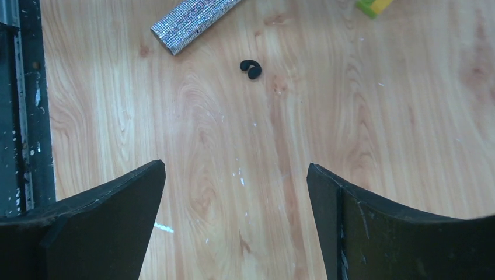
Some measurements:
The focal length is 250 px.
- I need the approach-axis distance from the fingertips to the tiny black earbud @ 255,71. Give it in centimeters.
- Approx. 17.5 centimeters.
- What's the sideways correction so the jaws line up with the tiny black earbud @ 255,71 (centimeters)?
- 1.8 centimeters right.
